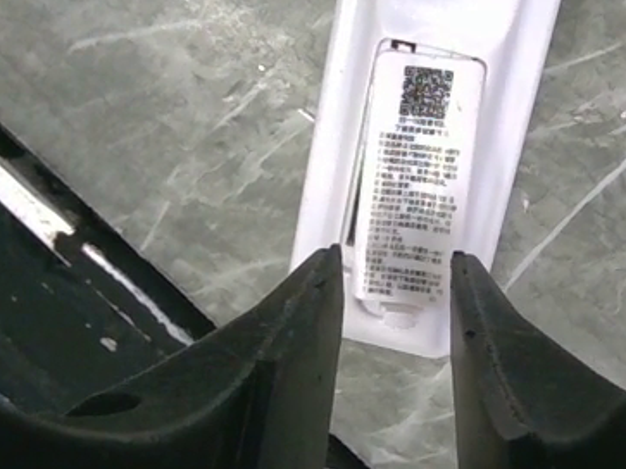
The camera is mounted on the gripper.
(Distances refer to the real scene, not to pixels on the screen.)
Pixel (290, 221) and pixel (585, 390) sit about 13 centimeters from each other.
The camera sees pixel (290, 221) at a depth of 20 centimeters.
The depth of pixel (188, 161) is 20 centimeters.
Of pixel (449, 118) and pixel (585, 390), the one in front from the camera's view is pixel (585, 390).
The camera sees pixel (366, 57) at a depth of 16 centimeters.
